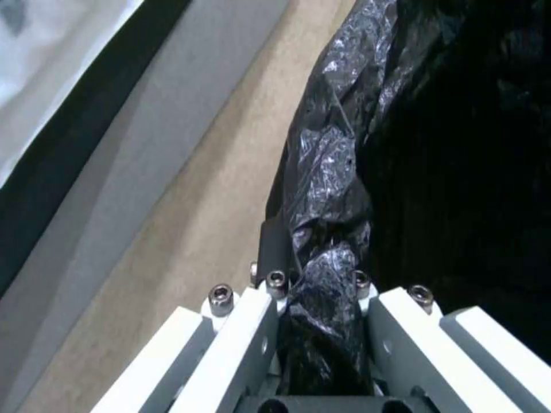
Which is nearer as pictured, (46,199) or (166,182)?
(46,199)

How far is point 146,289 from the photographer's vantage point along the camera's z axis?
47.0cm

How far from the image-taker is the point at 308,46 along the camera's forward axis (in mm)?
640

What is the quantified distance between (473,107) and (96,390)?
0.531 m

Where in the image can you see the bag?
(327, 189)

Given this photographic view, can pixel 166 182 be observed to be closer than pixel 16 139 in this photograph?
No

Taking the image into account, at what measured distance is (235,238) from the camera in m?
0.486

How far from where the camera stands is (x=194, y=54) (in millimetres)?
470

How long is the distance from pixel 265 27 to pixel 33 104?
0.502 meters

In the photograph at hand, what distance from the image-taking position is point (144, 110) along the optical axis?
0.422 metres

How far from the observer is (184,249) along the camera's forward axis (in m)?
0.489

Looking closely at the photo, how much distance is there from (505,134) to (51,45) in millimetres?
325

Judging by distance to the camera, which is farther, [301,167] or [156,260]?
[156,260]

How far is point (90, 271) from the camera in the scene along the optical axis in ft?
1.467

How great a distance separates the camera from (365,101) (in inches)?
5.00

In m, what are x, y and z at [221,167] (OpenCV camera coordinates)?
(-0.109, -0.061, 0.544)

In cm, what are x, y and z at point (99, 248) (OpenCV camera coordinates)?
(-28.4, 4.6, 44.6)

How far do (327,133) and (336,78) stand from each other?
0.86 inches
